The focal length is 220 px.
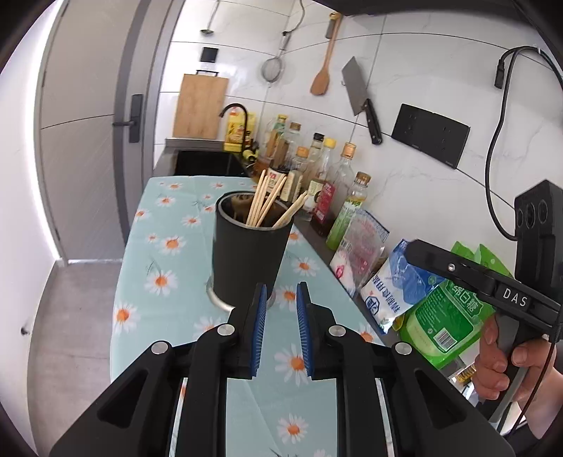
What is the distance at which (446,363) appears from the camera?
0.840 feet

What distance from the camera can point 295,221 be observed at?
0.62 meters

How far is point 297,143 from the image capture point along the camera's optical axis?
0.64 metres

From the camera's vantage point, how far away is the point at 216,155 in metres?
1.09

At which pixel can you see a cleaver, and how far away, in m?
[361, 98], 0.458 m

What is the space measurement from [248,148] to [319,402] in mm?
1137

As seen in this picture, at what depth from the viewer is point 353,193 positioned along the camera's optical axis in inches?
18.52

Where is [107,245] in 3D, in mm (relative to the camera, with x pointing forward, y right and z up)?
(1197, -1266, -72)

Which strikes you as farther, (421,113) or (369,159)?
(369,159)

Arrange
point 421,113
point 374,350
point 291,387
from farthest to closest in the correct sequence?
point 421,113, point 291,387, point 374,350

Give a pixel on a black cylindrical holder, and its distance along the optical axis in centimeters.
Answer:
(249,257), 26.8 centimeters

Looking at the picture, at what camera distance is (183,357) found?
6.8 centimetres

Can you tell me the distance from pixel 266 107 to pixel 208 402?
127.8cm

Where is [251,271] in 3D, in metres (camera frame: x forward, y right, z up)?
(0.283, -0.042, -0.048)

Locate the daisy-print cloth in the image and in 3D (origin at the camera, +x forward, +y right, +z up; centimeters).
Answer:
[169, 267], at (36.5, -21.2, -6.1)

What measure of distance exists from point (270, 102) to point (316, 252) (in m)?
0.91

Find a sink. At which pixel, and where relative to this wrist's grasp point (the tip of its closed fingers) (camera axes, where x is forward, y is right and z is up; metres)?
(208, 163), offset (0.972, -0.411, 0.426)

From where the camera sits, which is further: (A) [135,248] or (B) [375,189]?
(B) [375,189]

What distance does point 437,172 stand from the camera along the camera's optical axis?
327 mm

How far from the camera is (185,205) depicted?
556 mm

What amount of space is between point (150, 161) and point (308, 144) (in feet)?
3.04
